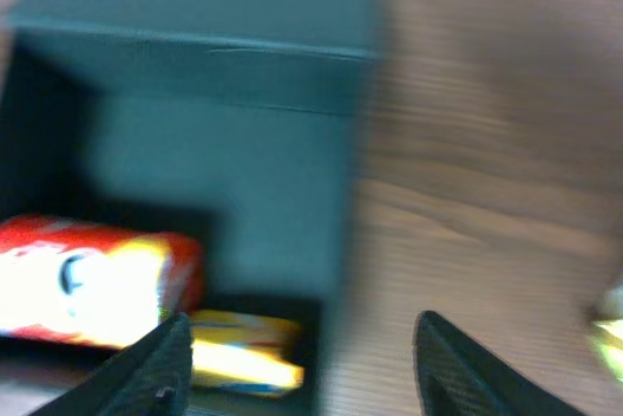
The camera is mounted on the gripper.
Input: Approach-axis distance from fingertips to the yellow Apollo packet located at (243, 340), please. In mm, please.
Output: 80
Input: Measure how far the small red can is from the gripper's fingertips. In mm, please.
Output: 150
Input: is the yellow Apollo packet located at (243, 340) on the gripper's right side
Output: Nope.
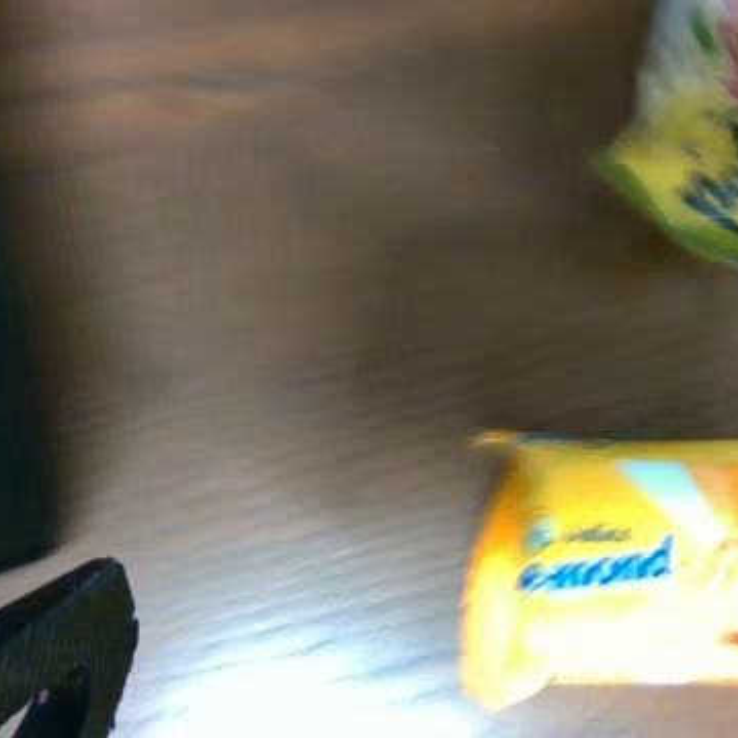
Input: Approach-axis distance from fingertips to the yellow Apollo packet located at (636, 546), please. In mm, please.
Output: 42
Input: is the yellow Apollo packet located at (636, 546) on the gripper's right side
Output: Yep.
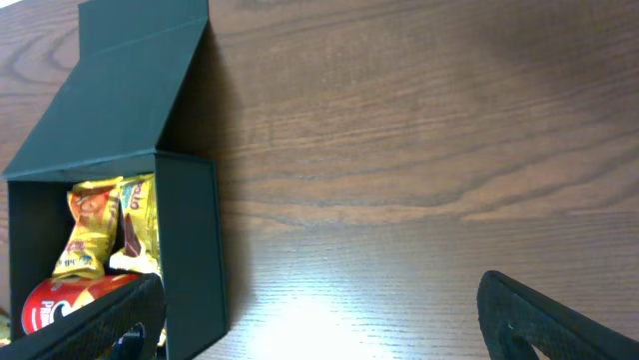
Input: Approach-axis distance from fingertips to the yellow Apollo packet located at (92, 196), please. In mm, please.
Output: 246
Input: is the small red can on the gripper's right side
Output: Nope.
